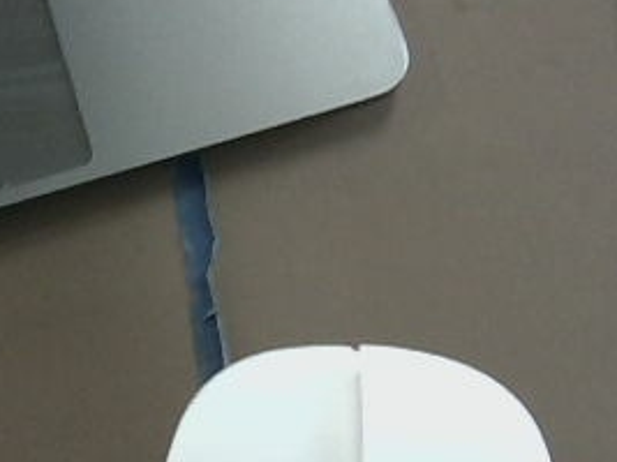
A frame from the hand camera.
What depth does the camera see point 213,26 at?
28.3 cm.
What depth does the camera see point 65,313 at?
26.0 cm.
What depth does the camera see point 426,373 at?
12.7 cm.
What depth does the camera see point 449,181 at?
28.1 cm.
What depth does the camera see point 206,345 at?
26.1 cm.
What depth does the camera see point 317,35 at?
28.5 cm.
